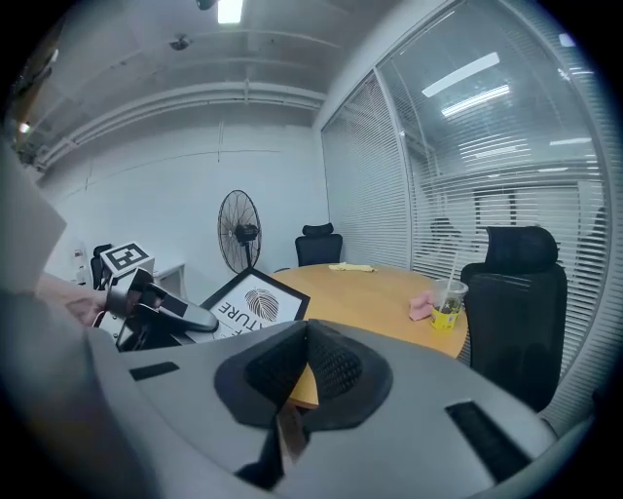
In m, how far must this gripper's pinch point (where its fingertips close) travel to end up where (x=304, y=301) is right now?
0.201

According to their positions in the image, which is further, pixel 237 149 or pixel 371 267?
pixel 237 149

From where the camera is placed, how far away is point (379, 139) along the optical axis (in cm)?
94.2

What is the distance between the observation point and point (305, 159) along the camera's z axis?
1.938 m

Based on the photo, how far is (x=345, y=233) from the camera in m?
1.562

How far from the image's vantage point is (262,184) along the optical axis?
1.785 metres

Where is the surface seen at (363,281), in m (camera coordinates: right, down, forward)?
(0.276, 0.180, 0.732)

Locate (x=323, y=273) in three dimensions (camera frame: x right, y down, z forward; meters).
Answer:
(0.082, 0.169, 0.919)

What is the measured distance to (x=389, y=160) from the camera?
89.9cm

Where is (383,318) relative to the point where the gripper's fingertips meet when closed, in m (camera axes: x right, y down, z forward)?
(0.232, 0.170, 0.299)

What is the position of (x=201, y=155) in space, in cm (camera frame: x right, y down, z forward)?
(-143.3, -120.4, 149.6)

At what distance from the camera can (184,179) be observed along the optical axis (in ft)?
4.756

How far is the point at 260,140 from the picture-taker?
1739 mm

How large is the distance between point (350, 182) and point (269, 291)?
1385mm

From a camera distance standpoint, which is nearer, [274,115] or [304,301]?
[304,301]

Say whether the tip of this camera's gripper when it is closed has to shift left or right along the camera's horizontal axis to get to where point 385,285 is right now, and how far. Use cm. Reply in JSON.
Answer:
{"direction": "right", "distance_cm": 36.7}

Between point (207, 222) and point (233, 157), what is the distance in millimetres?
918

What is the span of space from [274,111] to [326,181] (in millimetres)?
1466

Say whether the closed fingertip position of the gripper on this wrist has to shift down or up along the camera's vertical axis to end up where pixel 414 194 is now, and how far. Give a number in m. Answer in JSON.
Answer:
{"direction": "up", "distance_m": 0.390}

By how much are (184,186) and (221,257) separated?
1.053 metres

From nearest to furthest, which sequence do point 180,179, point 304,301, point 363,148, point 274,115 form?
point 304,301, point 363,148, point 180,179, point 274,115

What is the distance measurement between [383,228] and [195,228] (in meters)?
2.054

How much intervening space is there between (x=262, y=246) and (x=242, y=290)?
1644mm

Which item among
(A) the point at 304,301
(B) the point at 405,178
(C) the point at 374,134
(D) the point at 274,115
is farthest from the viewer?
(D) the point at 274,115

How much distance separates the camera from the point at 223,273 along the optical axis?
5.561ft

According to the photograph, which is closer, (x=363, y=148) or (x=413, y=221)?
(x=413, y=221)

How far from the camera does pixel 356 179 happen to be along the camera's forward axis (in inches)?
50.13
